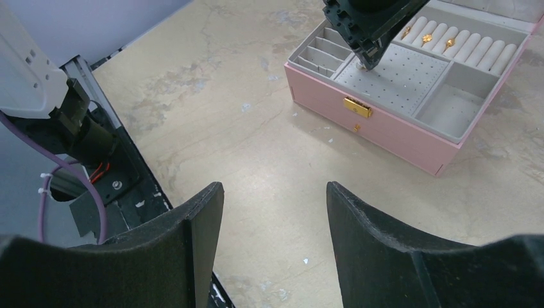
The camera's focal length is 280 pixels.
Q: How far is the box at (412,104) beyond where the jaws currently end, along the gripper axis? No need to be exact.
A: Roughly 6 inches.
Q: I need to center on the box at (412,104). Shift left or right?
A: Right!
